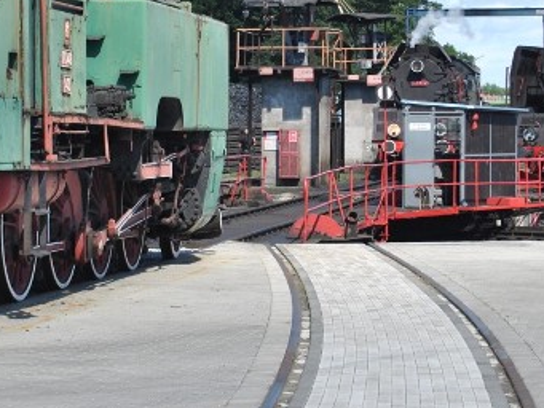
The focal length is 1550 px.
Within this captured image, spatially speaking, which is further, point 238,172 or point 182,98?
point 238,172

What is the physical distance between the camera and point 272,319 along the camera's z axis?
14.7 metres

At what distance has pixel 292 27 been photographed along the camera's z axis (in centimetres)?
4537

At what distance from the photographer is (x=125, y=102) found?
16.8 metres

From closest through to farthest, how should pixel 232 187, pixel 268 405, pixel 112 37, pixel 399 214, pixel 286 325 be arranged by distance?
pixel 268 405, pixel 286 325, pixel 112 37, pixel 399 214, pixel 232 187

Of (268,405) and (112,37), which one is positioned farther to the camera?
(112,37)

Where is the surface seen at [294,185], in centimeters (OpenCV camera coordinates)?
(66, -54, 4595)

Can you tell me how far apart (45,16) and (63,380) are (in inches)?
165

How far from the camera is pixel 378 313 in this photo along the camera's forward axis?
50.5 ft

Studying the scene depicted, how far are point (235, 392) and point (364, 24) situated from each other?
43.4 metres

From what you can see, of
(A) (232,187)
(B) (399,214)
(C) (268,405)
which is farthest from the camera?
(A) (232,187)

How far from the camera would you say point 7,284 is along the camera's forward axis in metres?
15.1

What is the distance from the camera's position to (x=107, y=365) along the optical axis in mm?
11954

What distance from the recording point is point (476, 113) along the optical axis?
30.2 meters

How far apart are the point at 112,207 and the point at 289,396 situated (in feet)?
24.7

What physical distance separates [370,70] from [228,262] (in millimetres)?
28567

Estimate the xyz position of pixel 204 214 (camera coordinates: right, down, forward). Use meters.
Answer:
(-0.88, 0.14, 20.42)

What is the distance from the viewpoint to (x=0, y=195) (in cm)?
1362

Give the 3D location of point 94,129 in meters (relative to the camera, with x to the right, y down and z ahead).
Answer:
(-1.87, -0.78, 16.32)

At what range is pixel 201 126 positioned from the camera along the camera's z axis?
65.4 ft

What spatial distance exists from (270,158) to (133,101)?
28.6 metres

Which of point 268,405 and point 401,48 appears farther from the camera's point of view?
point 401,48

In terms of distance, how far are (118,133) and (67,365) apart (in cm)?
572
